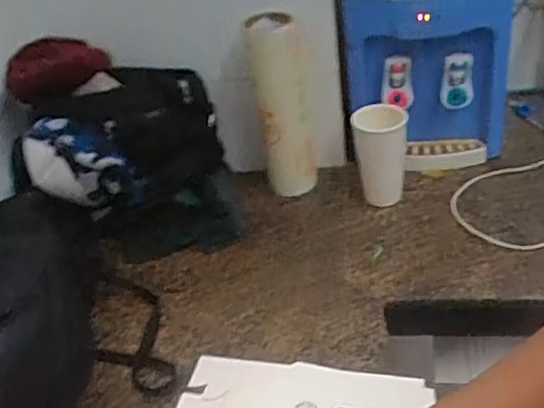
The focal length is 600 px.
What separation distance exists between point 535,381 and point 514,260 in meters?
0.466

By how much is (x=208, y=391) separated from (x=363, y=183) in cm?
50.0

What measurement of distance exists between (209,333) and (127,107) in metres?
0.413

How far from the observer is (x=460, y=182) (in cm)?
101.9

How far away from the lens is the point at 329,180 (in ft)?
3.532

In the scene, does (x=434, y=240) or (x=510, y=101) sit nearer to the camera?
(x=434, y=240)

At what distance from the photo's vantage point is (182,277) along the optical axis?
3.085ft

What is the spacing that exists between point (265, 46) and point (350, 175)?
0.300 meters

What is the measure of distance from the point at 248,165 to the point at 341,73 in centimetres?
24.5

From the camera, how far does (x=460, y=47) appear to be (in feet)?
3.048

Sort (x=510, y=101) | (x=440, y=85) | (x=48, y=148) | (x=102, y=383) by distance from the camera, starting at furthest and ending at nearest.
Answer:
(x=510, y=101)
(x=440, y=85)
(x=48, y=148)
(x=102, y=383)

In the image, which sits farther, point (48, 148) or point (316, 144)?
point (316, 144)

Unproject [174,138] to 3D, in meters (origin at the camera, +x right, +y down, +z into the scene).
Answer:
(-0.172, -0.116, 1.060)

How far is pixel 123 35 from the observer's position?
50.45 inches

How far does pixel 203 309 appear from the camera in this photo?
875mm

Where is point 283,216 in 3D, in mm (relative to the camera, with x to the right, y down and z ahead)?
(19, 20, 1009)

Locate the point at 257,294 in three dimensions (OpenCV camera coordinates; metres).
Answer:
(-0.021, 0.134, 0.893)

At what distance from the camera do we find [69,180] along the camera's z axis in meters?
0.913

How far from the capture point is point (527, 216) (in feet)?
3.067

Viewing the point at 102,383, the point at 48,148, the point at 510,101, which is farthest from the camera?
the point at 510,101

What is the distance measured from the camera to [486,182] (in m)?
1.011

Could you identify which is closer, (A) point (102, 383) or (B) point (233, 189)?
(A) point (102, 383)

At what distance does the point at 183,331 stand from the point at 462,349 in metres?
0.446
